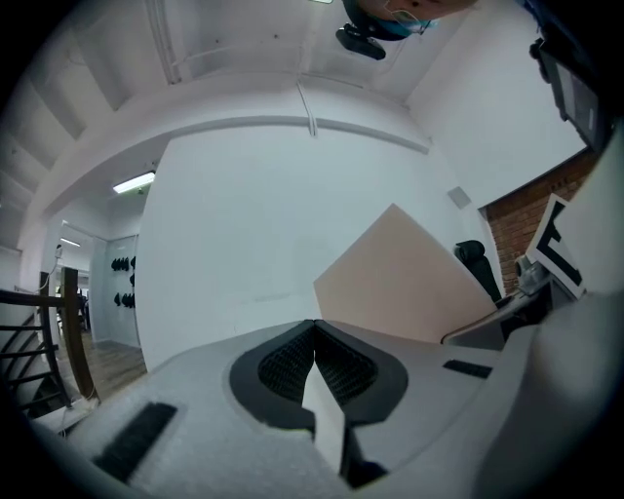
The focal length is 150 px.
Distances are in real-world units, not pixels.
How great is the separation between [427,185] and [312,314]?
134.4cm

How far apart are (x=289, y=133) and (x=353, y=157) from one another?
1.537 ft

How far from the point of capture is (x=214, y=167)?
0.675 metres

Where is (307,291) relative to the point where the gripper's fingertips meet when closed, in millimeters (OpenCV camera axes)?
(-28, 130, 504)

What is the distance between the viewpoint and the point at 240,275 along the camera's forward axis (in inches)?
22.71

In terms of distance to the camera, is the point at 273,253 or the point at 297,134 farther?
the point at 297,134

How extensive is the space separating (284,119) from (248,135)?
0.941 feet

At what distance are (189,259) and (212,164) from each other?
1.809 ft

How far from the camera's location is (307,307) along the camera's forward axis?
59.7cm

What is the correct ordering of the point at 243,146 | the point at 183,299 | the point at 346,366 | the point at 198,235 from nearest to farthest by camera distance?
the point at 346,366
the point at 183,299
the point at 198,235
the point at 243,146

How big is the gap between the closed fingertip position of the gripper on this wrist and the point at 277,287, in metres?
0.520

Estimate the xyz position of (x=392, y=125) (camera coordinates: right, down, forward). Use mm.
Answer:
(776, -1204, 1068)

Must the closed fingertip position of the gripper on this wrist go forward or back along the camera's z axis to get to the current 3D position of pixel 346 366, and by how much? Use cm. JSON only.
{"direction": "back", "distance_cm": 4.6}

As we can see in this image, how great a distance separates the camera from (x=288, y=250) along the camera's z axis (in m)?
0.643

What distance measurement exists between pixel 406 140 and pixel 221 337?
195.1 cm

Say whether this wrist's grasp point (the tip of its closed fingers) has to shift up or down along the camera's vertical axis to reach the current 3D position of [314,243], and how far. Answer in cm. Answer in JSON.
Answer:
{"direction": "up", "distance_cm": 8.1}

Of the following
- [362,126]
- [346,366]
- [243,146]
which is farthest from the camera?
[362,126]

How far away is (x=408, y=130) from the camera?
1.128 m

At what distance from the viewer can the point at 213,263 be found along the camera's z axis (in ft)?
1.847

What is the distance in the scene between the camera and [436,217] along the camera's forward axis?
92.6cm

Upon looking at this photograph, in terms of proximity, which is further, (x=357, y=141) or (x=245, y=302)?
(x=357, y=141)

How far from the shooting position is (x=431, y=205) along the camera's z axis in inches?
37.41

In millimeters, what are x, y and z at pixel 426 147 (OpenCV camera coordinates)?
(1190, -1061, 1120)

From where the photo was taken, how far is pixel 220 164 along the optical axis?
68.7 centimetres

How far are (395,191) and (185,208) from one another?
49.08 inches

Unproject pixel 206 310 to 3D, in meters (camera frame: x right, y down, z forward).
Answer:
(-0.442, 0.256, 0.510)

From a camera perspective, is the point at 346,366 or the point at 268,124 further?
the point at 268,124
